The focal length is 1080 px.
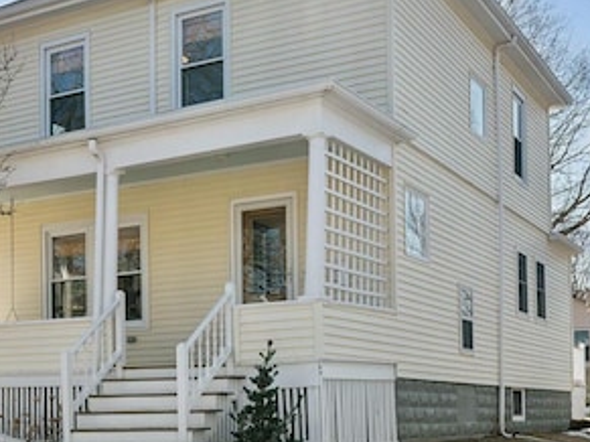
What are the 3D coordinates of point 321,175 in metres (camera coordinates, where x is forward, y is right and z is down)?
(11.32, 0.27, -0.48)

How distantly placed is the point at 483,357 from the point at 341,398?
5739 millimetres

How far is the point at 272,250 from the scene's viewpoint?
14.2 meters

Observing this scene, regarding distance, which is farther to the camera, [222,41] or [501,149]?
[501,149]

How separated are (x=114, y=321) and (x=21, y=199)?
409cm

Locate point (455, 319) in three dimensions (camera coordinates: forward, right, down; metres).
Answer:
(15.50, 2.24, 1.38)

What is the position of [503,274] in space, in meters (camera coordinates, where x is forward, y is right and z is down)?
(17.83, 3.36, 0.86)

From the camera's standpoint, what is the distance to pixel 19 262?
16.2 metres

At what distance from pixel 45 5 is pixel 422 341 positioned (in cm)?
735

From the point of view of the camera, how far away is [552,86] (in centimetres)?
2069

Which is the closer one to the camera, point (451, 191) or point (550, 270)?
point (451, 191)

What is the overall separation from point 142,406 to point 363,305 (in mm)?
2743

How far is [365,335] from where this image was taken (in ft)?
39.9

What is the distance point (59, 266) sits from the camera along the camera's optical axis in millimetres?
15903

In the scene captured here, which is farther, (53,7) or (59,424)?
(53,7)

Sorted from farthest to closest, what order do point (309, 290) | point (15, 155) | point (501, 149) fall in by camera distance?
point (501, 149)
point (15, 155)
point (309, 290)

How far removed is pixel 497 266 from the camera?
1767 cm

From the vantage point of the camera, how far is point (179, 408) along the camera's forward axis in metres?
10.8

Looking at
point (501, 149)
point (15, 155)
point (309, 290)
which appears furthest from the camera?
point (501, 149)

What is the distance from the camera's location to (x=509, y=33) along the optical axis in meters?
17.6

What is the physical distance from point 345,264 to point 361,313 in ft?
2.67

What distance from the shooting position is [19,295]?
52.9 ft

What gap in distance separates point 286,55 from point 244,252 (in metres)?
2.65
